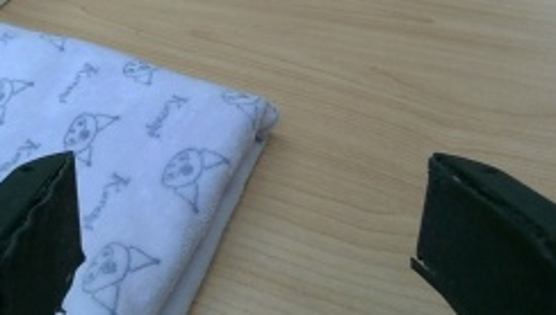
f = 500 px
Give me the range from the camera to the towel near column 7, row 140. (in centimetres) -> 22.1 cm
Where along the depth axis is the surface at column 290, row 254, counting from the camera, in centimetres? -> 21.4 cm
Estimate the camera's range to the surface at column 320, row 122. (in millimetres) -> 266 mm
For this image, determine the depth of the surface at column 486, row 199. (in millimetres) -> 85 mm
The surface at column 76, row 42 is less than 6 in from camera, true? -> No
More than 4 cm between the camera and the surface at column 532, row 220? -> Yes
